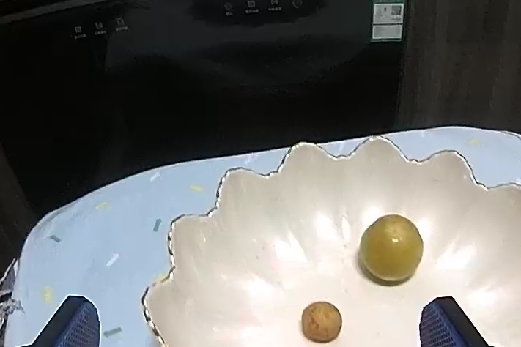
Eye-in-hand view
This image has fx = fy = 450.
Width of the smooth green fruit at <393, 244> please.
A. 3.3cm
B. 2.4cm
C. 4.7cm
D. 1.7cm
C. 4.7cm
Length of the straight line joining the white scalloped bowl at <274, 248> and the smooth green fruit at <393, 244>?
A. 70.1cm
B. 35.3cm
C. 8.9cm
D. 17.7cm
C. 8.9cm
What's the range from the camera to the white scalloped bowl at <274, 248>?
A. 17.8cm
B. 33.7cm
B. 33.7cm
